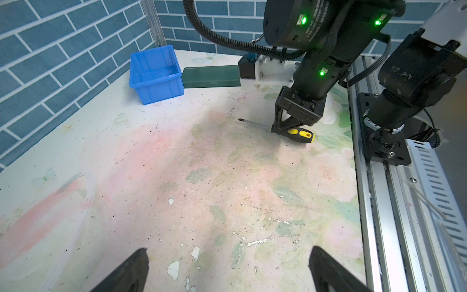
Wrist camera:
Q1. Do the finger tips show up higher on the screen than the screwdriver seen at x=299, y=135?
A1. no

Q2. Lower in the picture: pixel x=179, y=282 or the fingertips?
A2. pixel x=179, y=282

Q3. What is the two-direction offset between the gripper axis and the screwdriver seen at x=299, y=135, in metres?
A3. right: 0.139 meters, down: 0.032 meters

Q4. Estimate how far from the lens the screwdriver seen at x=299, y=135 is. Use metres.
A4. 0.325 meters

